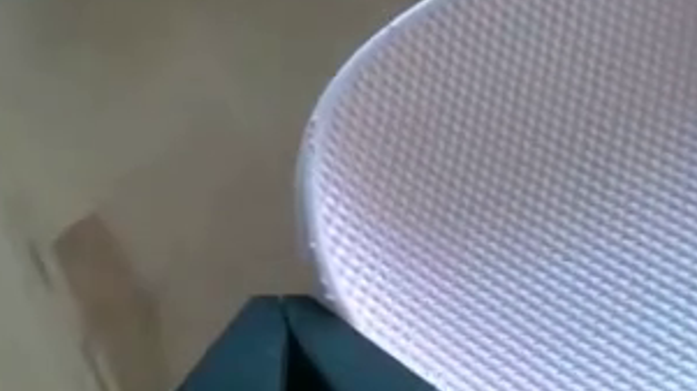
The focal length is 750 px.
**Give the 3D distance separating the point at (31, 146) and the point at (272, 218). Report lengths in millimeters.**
54 millimeters

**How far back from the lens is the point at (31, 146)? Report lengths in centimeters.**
14.3 centimeters

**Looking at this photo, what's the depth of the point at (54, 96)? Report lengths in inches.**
5.7 inches

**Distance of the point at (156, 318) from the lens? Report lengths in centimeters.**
12.6 centimeters

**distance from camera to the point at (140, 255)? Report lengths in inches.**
5.1 inches

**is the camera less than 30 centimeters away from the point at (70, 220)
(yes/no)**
yes

